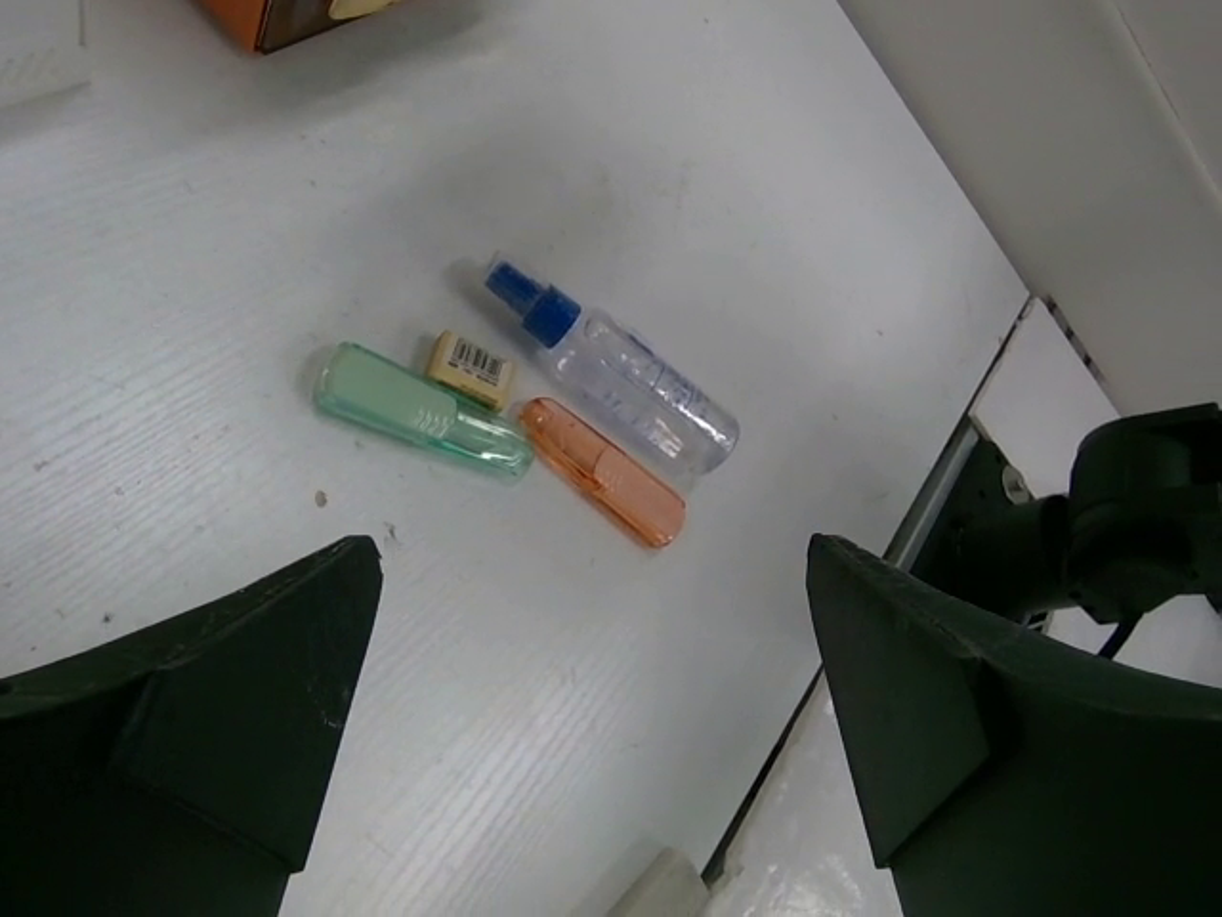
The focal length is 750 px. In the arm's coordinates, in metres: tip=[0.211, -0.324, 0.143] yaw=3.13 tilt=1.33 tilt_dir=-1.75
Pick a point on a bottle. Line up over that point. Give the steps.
Bottle: pixel (652, 405)
Where the gripper would land: (386, 645)
Gap right in the picture: about 0.096 m
Gap up in the picture: about 0.106 m
Picture right, in the arm's axes = (cos(yaw), sin(yaw)) = (cos(3.13), sin(3.13)) = (-1.000, 0.012)
Picture up, in the arm's axes = (-sin(yaw), cos(yaw)) = (-0.012, -1.000)
Move = gap right * picture right + gap up * picture up = 0.096 * (-1.000, 0.012) + 0.106 * (-0.012, -1.000) = (-0.097, -0.105) m
Target = tip + move = (0.211, -0.324) + (-0.097, -0.105) = (0.114, -0.429) m
Distance to move = sqrt((-0.097)^2 + (-0.105)^2) = 0.143 m
Lined up before the move (within 0.02 m)? 0.143 >= 0.02, so no
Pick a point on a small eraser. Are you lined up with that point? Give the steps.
Small eraser: pixel (464, 367)
Where the gripper would land: (386, 645)
Gap right in the picture: about 0.014 m
Gap up in the picture: about 0.104 m
Picture right, in the arm's axes = (cos(yaw), sin(yaw)) = (cos(3.13), sin(3.13)) = (-1.000, 0.012)
Picture up, in the arm's axes = (-sin(yaw), cos(yaw)) = (-0.012, -1.000)
Move = gap right * picture right + gap up * picture up = 0.014 * (-1.000, 0.012) + 0.104 * (-0.012, -1.000) = (-0.015, -0.104) m
Target = tip + move = (0.211, -0.324) + (-0.015, -0.104) = (0.196, -0.428) m
Distance to move = sqrt((-0.015)^2 + (-0.104)^2) = 0.105 m
Lined up (within 0.02 m)? 0.105 >= 0.02, so no
